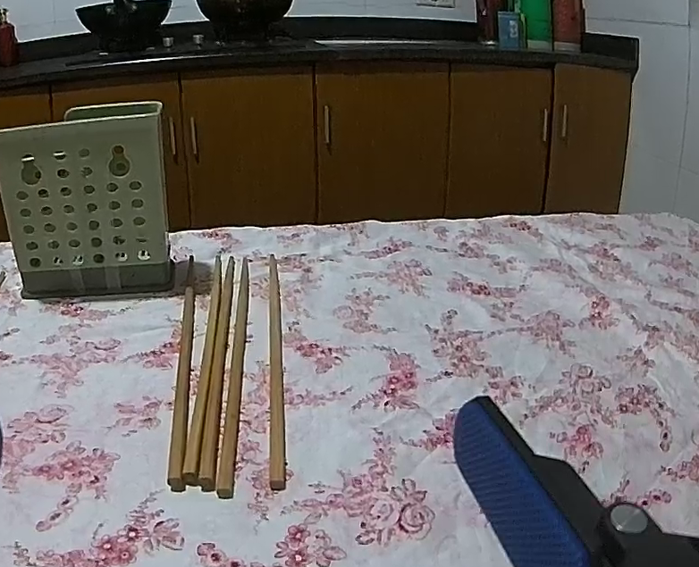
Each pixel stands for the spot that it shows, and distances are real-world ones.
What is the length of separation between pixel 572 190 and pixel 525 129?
0.315 metres

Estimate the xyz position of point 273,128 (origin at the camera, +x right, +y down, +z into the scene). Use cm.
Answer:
(-21.0, -44.8, 153.1)

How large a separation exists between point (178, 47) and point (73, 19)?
0.616 metres

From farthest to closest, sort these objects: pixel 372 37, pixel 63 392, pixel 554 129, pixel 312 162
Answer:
pixel 372 37 > pixel 554 129 > pixel 312 162 > pixel 63 392

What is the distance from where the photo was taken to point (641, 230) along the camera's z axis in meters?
0.623

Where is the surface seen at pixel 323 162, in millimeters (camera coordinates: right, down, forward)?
(-73, -360, 1607)

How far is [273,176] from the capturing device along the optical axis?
5.221ft

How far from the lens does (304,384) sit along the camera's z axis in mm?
329

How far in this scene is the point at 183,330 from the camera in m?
0.365

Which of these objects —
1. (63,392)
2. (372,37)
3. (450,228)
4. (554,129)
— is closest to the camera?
(63,392)

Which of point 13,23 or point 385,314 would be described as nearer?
point 385,314

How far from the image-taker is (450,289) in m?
0.458

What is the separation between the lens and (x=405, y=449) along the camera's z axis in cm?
28.1

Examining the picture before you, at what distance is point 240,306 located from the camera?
1.326ft

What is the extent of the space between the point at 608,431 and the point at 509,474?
229 mm

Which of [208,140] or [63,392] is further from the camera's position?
[208,140]

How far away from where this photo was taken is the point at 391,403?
1.037 ft

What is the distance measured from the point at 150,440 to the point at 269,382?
83 millimetres

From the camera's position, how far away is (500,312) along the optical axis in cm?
42.6

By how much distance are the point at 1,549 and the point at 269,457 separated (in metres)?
0.140

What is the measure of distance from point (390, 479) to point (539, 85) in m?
1.701

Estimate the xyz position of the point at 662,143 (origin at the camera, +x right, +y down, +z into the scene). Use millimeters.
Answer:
(1121, -454, 1653)

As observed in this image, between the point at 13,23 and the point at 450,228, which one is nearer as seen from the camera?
the point at 450,228
